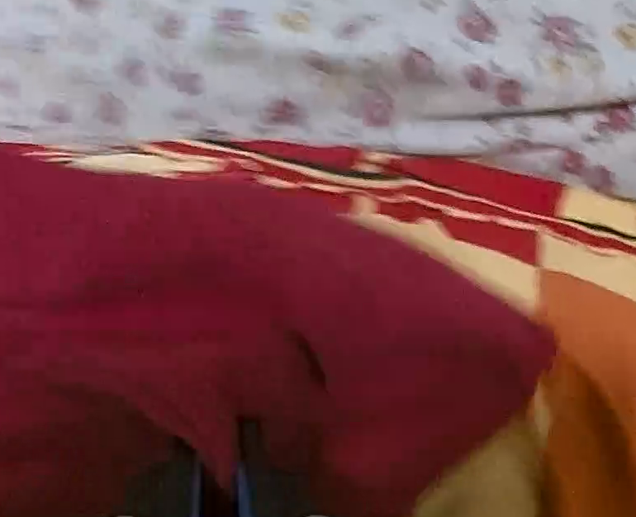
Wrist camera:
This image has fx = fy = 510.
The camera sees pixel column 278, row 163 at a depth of 39.1 cm.
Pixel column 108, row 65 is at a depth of 44.3 cm.
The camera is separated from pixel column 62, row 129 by 48.9 cm.
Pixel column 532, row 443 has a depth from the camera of 18.8 cm.
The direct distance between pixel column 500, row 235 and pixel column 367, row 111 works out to 14.0 cm.
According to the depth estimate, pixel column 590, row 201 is 32.2 cm from the camera.
